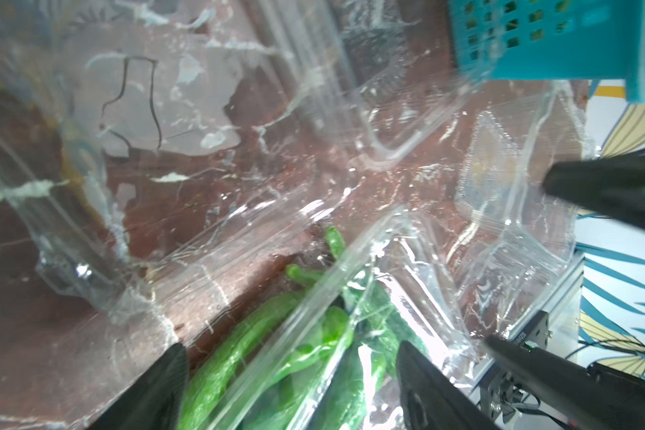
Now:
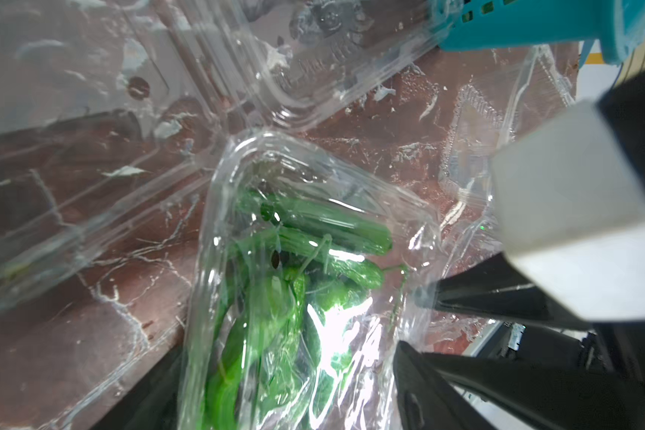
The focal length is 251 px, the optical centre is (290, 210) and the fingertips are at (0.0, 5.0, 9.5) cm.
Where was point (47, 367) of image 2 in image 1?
[85, 364]
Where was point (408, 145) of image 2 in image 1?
[428, 166]
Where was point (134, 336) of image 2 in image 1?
[166, 337]
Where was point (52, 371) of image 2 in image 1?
[89, 368]
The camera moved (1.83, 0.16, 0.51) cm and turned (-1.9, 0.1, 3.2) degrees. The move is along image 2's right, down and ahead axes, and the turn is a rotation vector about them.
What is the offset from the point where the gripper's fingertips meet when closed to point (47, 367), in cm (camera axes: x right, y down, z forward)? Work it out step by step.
In image 1: (85, 364)
Lens distortion: small
With the camera's turn undone = (85, 364) rotated by (1.9, -0.1, -3.2) degrees = (97, 364)
Parallax in x = 97 - 47 = 50 px
Pixels from centre = 97 - 290 = -193 px
Depth = (focal length * move right - pixels from centre * move ahead) / parallax = (251 * 1.83 - (-193) * 0.51) / 50 = (459.33 - (-98.43)) / 50 = 557.76 / 50 = 11.2 cm
Right of the camera: about -10.9 cm
Down from the camera: about 6.6 cm
Offset = (right, down, depth) - fingertips = (-10.9, 6.6, 11.2) - (0.0, 5.0, 9.5) = (-10.9, 1.6, 1.7) cm
Would the fingertips close on that exact spot? no
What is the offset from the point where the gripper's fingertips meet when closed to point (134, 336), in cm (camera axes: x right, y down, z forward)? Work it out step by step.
In image 1: (166, 337)
Lens distortion: small
With the camera's turn undone = (166, 337) rotated by (1.9, -0.1, -3.2) degrees = (174, 333)
Parallax in x = 174 - 134 = 40 px
Pixels from centre = 174 - 290 = -116 px
Depth = (focal length * move right - pixels from centre * move ahead) / parallax = (251 * 1.83 - (-116) * 0.51) / 40 = (459.33 - (-59.16)) / 40 = 518.49 / 40 = 13.0 cm
Right of the camera: about -8.1 cm
Down from the camera: about 6.0 cm
Offset = (right, down, depth) - fingertips = (-8.1, 6.0, 13.0) - (0.0, 5.0, 9.5) = (-8.1, 1.0, 3.5) cm
Would the fingertips close on that exact spot? no
